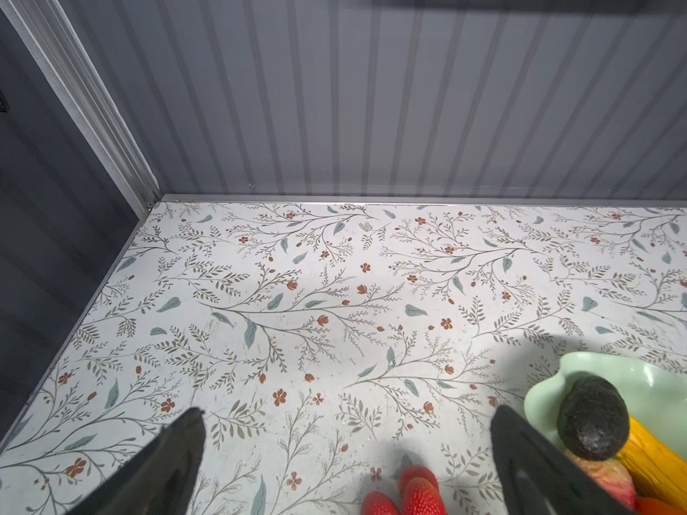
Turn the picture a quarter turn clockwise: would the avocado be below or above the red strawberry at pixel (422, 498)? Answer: below
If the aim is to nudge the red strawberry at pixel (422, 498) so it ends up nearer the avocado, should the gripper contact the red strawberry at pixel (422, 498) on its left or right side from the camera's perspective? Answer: left
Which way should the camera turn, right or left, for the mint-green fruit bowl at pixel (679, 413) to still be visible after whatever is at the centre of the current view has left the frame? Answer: right
